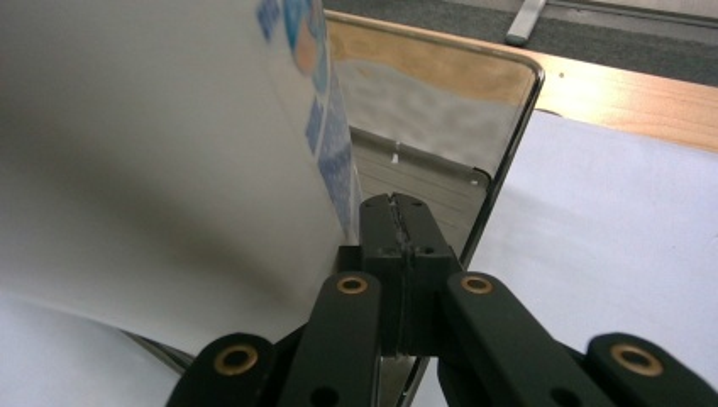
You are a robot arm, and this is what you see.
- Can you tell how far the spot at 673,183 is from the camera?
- 19.3 cm.
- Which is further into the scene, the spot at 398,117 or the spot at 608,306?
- The spot at 398,117.
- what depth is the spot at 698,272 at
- 16.9 cm.
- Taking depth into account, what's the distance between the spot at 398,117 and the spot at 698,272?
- 16.2 cm.
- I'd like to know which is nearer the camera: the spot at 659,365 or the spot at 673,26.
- The spot at 659,365.
